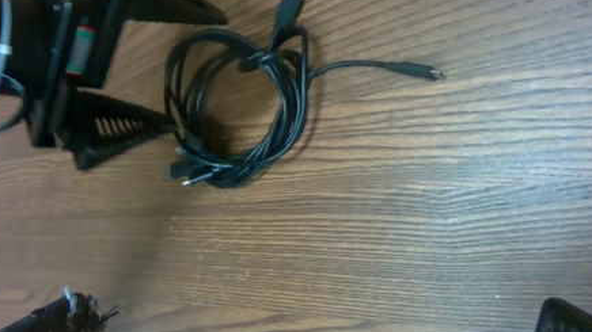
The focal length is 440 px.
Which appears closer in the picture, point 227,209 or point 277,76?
point 277,76

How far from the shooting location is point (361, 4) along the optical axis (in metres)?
0.334

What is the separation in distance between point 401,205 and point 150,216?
0.848 ft

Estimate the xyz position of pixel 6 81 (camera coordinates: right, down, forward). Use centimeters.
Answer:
(-15.0, -4.4, 23.6)

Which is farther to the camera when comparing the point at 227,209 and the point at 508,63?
the point at 227,209

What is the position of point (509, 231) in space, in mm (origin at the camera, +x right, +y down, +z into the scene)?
(135, 41, 269)

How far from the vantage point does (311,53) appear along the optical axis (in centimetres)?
35.6

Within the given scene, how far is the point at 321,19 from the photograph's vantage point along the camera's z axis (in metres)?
0.353

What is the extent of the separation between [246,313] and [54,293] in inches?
10.90

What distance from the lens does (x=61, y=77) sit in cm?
24.4

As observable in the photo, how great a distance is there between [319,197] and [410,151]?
8.0 centimetres

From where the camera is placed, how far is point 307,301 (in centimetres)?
34.3

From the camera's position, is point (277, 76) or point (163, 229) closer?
point (277, 76)

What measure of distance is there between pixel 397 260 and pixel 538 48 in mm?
168

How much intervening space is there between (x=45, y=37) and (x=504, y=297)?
11.97 inches

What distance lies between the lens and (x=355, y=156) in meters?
0.329

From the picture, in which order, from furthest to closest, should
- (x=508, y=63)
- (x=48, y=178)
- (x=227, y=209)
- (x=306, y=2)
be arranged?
(x=48, y=178) > (x=227, y=209) > (x=306, y=2) > (x=508, y=63)

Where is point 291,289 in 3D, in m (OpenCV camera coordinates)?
(-0.003, 0.098, 0.353)

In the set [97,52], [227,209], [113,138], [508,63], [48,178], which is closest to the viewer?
[97,52]

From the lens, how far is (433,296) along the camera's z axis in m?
0.292

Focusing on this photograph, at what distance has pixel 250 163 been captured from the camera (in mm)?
363

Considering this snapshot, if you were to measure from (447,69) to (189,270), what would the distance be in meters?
0.284

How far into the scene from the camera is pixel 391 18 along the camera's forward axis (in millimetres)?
320
